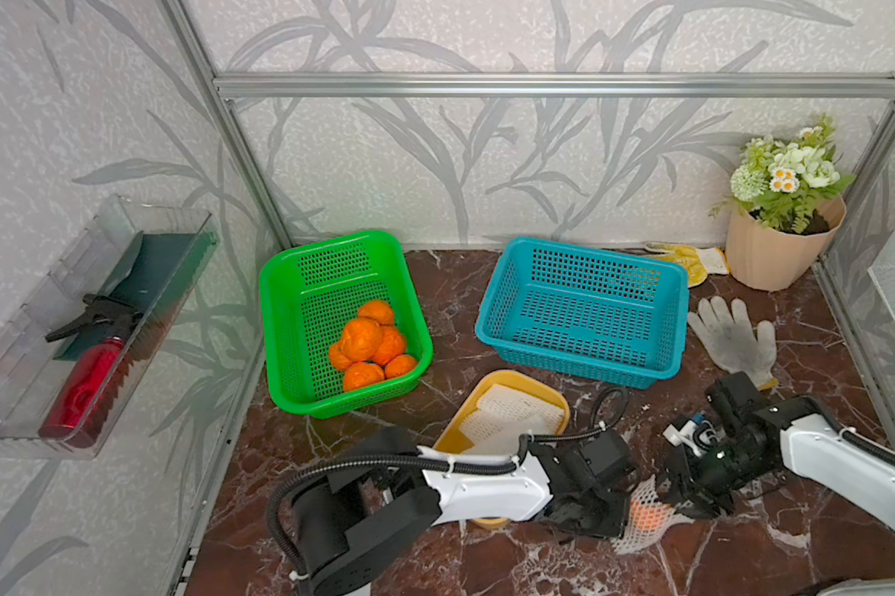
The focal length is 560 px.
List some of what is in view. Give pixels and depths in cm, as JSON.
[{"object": "beige ribbed flower pot", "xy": [762, 256], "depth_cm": 107.5}, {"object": "dark green trowel", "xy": [169, 268], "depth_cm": 70.0}, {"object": "white green artificial flowers", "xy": [790, 184], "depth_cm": 88.3}]
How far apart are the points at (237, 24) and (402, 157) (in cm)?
33.5
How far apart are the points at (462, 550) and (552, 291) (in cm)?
51.9
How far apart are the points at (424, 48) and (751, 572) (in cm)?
95.9
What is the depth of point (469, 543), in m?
0.844
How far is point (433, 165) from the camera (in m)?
1.112
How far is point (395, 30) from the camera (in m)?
0.909
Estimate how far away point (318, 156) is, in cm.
109.1
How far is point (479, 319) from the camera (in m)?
0.984
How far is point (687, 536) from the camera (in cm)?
84.9
